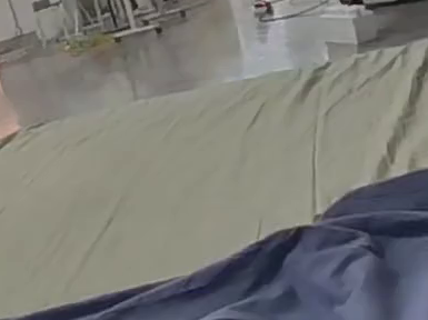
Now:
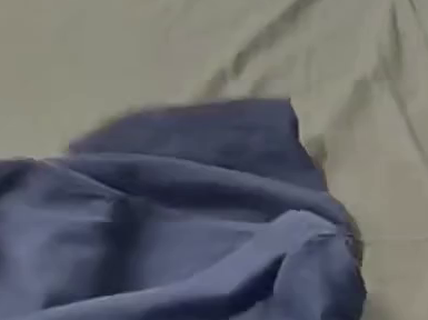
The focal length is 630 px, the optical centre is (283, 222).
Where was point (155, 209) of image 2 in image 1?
[389, 240]
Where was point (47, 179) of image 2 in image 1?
[318, 235]
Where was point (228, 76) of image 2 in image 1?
[388, 161]
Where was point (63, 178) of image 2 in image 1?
[329, 231]
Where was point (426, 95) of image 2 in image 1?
out of view
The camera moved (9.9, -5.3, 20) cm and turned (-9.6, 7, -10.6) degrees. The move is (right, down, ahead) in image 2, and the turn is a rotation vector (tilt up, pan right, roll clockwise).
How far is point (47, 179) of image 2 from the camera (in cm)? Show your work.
Match in image 1: (318, 235)
Lens distortion: too large to triangulate
Depth ~ 33.1 cm
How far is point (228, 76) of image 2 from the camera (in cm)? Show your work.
Match in image 1: (388, 161)
Lens distortion: small
Without the rotation = (388, 161) rotated by (9.6, -7, 10.6) degrees = (332, 68)
Parallax in x = 332 - 228 = 104 px
Pixels from centre = 332 - 283 = 49 px
Depth = (focal length * move right - pixels from centre * move ahead) / parallax = (630 * 9.9 - 49 * 20) / 104 = (6237 - 980) / 104 = 5257 / 104 = 50.5 cm
